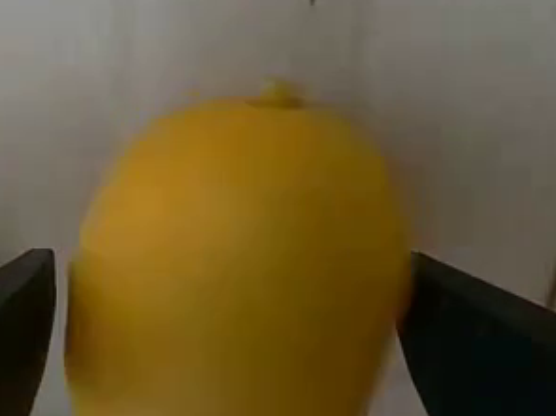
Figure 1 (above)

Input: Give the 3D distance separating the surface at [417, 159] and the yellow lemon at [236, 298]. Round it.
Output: 6cm
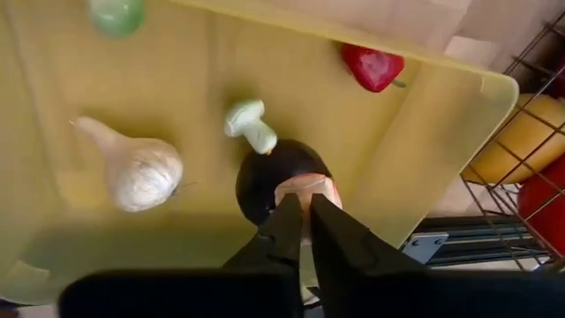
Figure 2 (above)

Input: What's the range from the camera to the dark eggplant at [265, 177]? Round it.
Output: 20cm
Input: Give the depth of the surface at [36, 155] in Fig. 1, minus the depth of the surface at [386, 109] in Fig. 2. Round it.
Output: -10cm
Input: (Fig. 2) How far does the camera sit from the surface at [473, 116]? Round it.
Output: 17cm
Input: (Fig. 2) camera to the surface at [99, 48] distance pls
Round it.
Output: 16cm
